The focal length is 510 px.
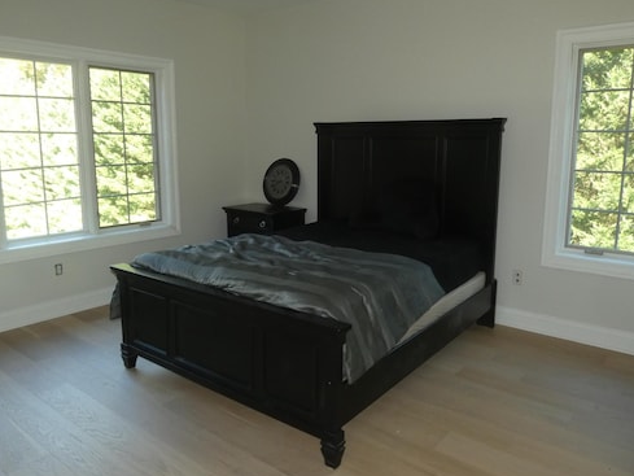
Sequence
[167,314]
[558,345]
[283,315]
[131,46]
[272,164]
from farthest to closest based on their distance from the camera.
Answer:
[272,164] → [131,46] → [558,345] → [167,314] → [283,315]

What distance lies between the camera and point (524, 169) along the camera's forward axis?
3.76 meters

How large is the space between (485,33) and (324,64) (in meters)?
1.52

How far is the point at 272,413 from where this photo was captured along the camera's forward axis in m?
2.49

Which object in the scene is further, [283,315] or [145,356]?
[145,356]

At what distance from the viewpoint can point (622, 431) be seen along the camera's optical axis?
261 cm

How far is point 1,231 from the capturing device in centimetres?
379

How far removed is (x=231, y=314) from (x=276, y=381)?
1.32 feet

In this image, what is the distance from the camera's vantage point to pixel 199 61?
4889mm

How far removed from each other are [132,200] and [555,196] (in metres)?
3.53

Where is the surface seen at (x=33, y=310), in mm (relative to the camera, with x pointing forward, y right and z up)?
(3972, -2219, -566)

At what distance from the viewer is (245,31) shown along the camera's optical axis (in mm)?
5291

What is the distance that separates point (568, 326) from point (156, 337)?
2.85m

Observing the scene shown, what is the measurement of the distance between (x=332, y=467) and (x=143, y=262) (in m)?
1.62

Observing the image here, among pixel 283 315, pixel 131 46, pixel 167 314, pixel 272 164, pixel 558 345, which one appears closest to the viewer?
pixel 283 315

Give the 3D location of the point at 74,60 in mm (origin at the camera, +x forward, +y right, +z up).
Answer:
(4022, -1944, 1424)

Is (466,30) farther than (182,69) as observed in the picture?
No

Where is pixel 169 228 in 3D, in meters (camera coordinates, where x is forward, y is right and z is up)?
(4.90, -1.43, 0.09)

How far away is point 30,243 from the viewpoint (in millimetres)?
3983

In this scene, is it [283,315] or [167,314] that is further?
[167,314]

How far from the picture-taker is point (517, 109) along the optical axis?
3.72m

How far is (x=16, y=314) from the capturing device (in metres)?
3.88

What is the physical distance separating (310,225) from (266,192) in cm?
114
